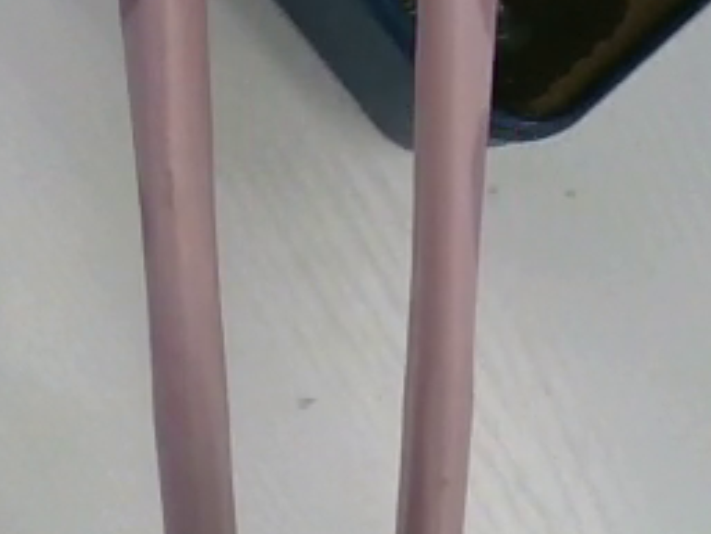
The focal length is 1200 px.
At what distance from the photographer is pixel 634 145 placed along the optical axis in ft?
1.020

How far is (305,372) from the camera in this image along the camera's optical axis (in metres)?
0.290

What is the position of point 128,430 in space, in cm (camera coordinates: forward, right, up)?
(28.0, -5.4, -3.9)

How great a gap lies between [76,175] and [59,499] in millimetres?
75

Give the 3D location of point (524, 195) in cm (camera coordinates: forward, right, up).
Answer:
(30.3, 4.2, 1.7)

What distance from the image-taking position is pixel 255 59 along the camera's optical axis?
11.22 inches

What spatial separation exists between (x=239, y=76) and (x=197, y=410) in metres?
0.186

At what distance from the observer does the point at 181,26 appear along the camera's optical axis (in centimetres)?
9.9

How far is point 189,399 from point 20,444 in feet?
0.590

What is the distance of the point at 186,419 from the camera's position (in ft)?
0.352

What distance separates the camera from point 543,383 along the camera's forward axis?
30.6 cm

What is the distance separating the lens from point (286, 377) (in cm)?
28.9

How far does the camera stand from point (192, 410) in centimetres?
10.7

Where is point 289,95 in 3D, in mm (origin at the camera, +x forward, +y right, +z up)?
(287, -16, 39)

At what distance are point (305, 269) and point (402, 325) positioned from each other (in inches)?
1.10

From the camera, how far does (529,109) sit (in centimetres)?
25.2
